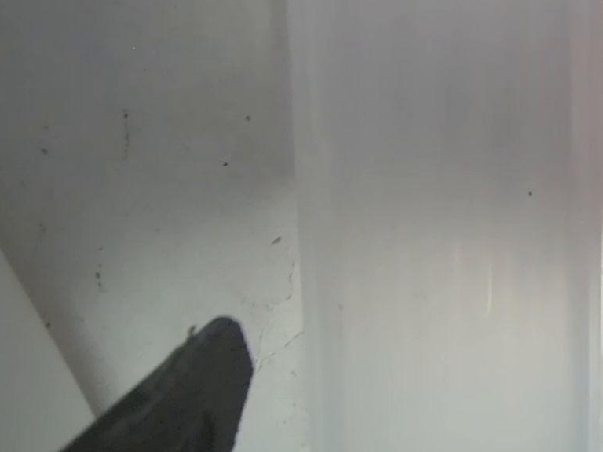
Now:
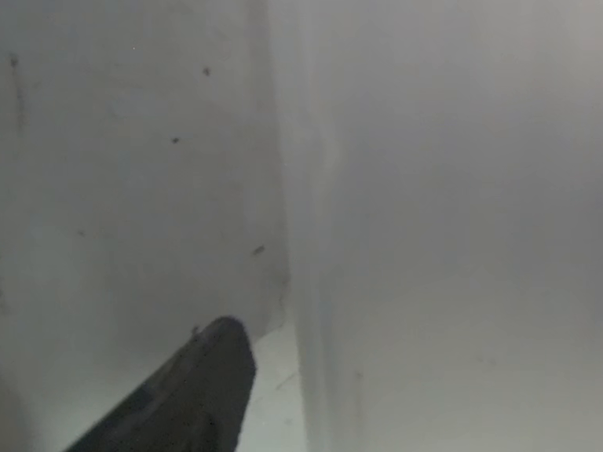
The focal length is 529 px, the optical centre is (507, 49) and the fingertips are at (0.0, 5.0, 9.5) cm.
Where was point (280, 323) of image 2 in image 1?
[288, 294]
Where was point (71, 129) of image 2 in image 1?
[158, 158]
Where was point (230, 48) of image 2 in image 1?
[264, 102]
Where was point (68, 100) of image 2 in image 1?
[158, 138]
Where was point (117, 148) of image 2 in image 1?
[187, 170]
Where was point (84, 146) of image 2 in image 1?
[165, 169]
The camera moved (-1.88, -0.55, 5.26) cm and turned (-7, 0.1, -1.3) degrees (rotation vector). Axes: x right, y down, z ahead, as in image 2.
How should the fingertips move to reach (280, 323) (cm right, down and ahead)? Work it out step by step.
In image 1: (288, 294)
Lens distortion: small
Without the rotation = (288, 294) rotated by (7, -0.1, 1.3) degrees = (293, 215)
Parallax in y = 215 - 323 = -108 px
Pixels from centre = 215 - 49 = 166 px
Depth = (focal length * move down - pixels from centre * move ahead) / parallax = (529 * (-0.55) - 166 * 5.26) / (-108) = (-290.95 - 873.16) / (-108) = -1164.11 / (-108) = 10.8 cm
Right of the camera ≈ -4.6 cm
Down from the camera ≈ 5.2 cm
From the fingertips = (right, down, depth) - fingertips = (-4.6, 5.2, 10.8) - (0.0, 5.0, 9.5) = (-4.6, 0.2, 1.3) cm
Between the fingers? maybe
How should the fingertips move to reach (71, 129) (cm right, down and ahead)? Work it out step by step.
In image 1: (158, 158)
Lens distortion: small
Without the rotation = (158, 158) rotated by (7, -0.1, 1.3) degrees = (161, 84)
Parallax in x = 161 - 71 = 90 px
Pixels from centre = 161 - 507 = -346 px
Depth = (focal length * move right - pixels from centre * move ahead) / parallax = (529 * (-1.88) - (-346) * 5.26) / 90 = (-994.52 - (-1819.96)) / 90 = 825.44 / 90 = 9.2 cm
Right of the camera = (x - centre x) * depth / focal length = (71 - 507) * 9.2 / 529 = -7.6 cm
Down from the camera = (y - centre y) * depth / focal length = (129 - 49) * 9.2 / 529 = 1.4 cm
From the fingertips = (right, down, depth) - fingertips = (-7.6, 1.4, 9.2) - (0.0, 5.0, 9.5) = (-7.6, -3.6, -0.3) cm
Between the fingers? no
